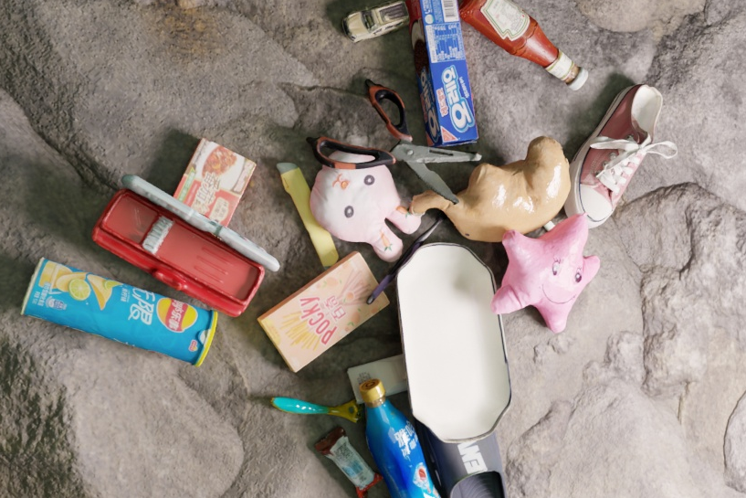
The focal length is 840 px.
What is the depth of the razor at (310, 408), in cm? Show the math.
Edge pixels: (272, 405), (361, 410)
Real size parallel to the image plane ≈ 11.6 cm
Apparent size = sqrt((361 - 272)^2 + (410 - 405)^2) = 89 px
Depth = focal length * real size / apparent size = 840 * 11.6 / 89 = 109.5 cm
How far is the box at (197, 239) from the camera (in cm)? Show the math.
Edge pixels: (107, 205), (257, 290)
Real size parallel to the image plane ≈ 20.0 cm
Apparent size = sqrt((257 - 107)^2 + (290 - 205)^2) = 172 px
Depth = focal length * real size / apparent size = 840 * 20.0 / 172 = 97.7 cm
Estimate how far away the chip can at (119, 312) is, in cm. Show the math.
Edge pixels: (28, 284), (212, 341)
Real size parallel to the image plane ≈ 22.6 cm
Apparent size = sqrt((212 - 28)^2 + (341 - 284)^2) = 193 px
Depth = focal length * real size / apparent size = 840 * 22.6 / 193 = 98.4 cm
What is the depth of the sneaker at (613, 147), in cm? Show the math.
Edge pixels: (655, 87), (567, 216)
Real size parallel to the image plane ≈ 22.4 cm
Apparent size = sqrt((655 - 567)^2 + (216 - 87)^2) = 156 px
Depth = focal length * real size / apparent size = 840 * 22.4 / 156 = 120.6 cm
